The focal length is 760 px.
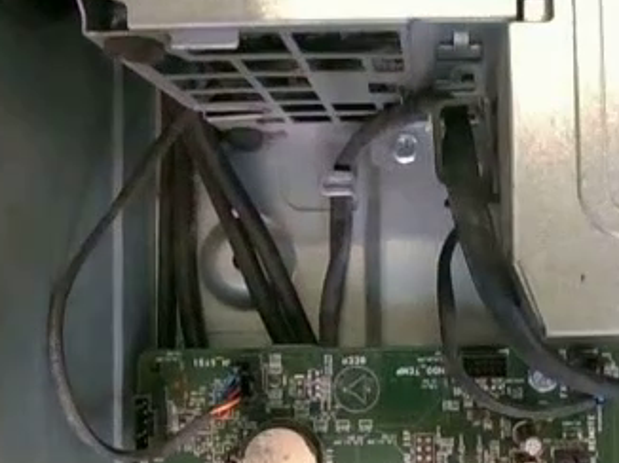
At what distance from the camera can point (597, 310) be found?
0.118 m

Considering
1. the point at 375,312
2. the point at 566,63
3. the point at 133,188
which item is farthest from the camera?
the point at 375,312

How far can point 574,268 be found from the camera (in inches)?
4.65

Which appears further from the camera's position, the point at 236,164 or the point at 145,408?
the point at 236,164

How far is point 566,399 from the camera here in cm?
19.5

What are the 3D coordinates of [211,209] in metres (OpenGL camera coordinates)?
(-0.028, 0.006, -0.228)

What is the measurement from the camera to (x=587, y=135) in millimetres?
119

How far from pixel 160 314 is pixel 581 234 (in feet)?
0.455

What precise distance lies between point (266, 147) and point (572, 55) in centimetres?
12.1

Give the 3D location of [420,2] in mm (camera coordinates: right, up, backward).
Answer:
(19, 39, -127)

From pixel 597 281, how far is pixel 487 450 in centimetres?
9.5

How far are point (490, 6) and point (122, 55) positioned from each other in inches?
2.72

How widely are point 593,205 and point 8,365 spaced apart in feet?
0.377

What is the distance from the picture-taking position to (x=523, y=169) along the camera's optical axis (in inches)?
4.73

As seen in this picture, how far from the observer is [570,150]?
0.391 feet

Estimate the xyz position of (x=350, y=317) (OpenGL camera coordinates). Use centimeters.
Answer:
(1.2, -2.5, -22.0)

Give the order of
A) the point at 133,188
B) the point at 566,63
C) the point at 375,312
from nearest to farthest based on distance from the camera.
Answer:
the point at 566,63 → the point at 133,188 → the point at 375,312

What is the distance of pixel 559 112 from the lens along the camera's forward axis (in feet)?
0.394

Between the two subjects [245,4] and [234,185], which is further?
[234,185]

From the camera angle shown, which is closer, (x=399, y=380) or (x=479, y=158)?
(x=479, y=158)

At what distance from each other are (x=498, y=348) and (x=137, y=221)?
10.5cm

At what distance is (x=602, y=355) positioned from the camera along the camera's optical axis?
0.631ft

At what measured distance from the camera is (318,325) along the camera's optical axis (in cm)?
22.2
